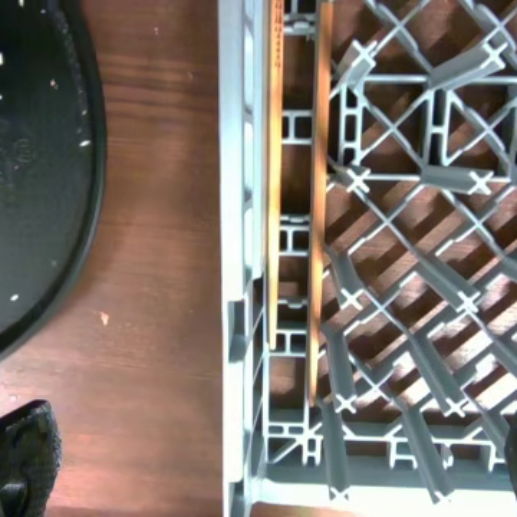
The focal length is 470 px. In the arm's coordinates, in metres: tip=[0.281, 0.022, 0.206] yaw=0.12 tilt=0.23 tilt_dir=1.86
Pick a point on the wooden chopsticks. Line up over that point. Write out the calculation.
Wooden chopsticks: pixel (319, 259)
Going straight down, the gripper lands at: (290, 250)
Gap right in the image ≈ 0.018 m
Gap up in the image ≈ -0.006 m
Image right, in the arm's axes = (cos(yaw), sin(yaw)) = (cos(0.12), sin(0.12)) = (0.993, 0.120)
Image up, in the arm's axes = (-sin(yaw), cos(yaw)) = (-0.120, 0.993)
Move = gap right × image right + gap up × image up = 0.018 × (0.993, 0.120) + (-0.006) × (-0.120, 0.993) = (0.019, -0.004) m
New position = tip + move = (0.281, 0.022) + (0.019, -0.004) = (0.300, 0.018) m
Length of the move = √(0.019² + (-0.004)²) = 0.019 m
Already lined up (within 0.02 m)? 0.019 < 0.02, so yes
